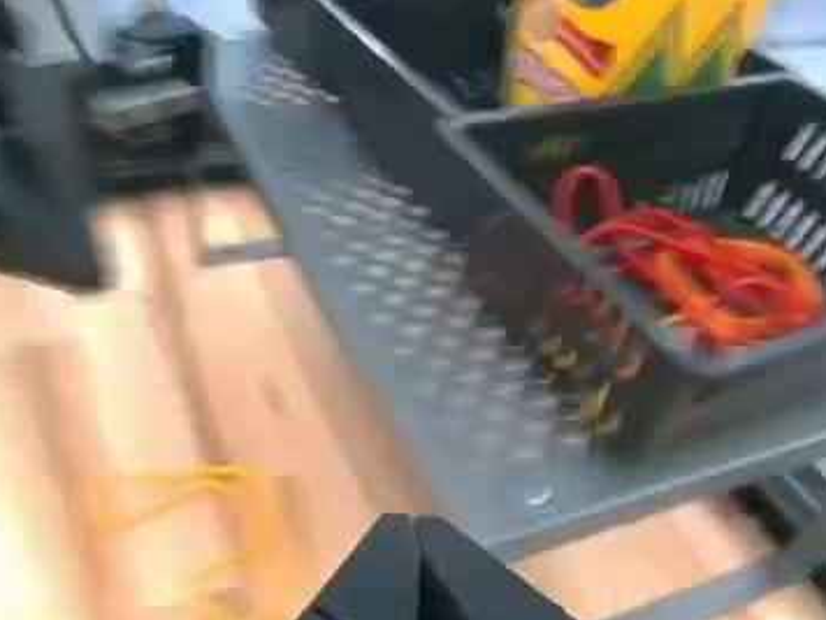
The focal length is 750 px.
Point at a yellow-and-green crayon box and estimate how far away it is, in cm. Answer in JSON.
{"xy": [597, 42], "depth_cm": 26.7}
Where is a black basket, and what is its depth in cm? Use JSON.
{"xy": [745, 154], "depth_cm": 28.2}
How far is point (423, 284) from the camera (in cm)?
25.4
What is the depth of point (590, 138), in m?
0.244
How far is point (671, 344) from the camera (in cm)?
16.6
